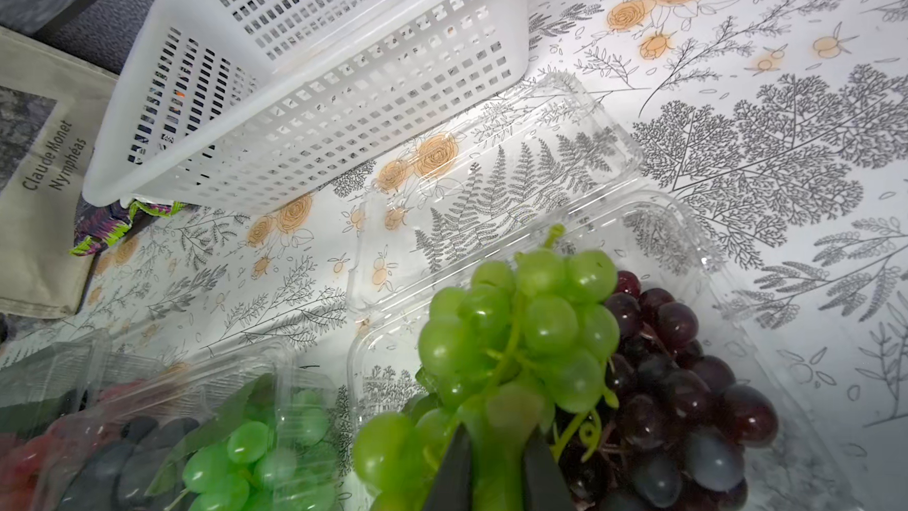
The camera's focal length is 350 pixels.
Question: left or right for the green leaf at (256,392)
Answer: left

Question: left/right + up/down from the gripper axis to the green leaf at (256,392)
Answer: left by 12.6 cm; down by 6.0 cm

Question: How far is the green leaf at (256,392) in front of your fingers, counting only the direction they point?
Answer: about 6.8 cm

